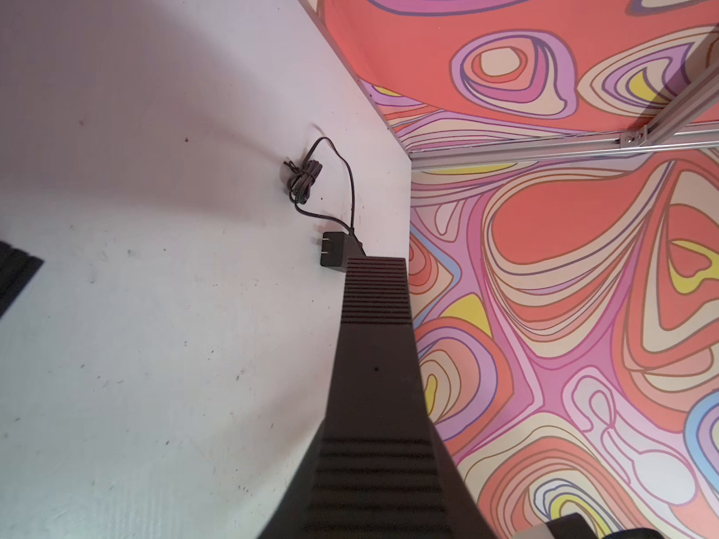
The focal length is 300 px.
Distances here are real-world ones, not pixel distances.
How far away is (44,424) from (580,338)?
2.411 feet

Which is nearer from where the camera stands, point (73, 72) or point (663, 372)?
point (73, 72)

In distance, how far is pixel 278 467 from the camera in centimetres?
27.1

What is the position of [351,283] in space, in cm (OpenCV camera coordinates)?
(-0.2, 0.4, 10.5)

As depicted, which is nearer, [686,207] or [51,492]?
[51,492]

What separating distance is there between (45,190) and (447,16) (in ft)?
1.273

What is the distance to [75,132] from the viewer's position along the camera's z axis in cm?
13.6

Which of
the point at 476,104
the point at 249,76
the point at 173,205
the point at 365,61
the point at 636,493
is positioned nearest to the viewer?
the point at 173,205

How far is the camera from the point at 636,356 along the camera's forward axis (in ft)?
1.797

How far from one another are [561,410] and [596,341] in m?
0.149

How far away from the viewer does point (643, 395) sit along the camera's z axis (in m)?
0.542

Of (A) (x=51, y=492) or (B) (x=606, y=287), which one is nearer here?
(A) (x=51, y=492)

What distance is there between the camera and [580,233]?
0.590 m

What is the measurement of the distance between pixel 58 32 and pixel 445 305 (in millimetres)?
677

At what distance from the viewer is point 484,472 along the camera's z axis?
0.655 m

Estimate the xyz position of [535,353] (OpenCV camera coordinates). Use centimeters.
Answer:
(37.2, 16.4, 61.7)

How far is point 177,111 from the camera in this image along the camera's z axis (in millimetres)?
176

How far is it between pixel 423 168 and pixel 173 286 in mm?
653

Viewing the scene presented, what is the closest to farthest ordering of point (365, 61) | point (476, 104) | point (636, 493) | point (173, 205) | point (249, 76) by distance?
point (173, 205) → point (249, 76) → point (365, 61) → point (476, 104) → point (636, 493)

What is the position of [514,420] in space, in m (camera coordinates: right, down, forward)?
(0.333, 0.300, 0.632)

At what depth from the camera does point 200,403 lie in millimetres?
197

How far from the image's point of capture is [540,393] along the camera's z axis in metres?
0.613

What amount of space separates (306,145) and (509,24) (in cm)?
28.0
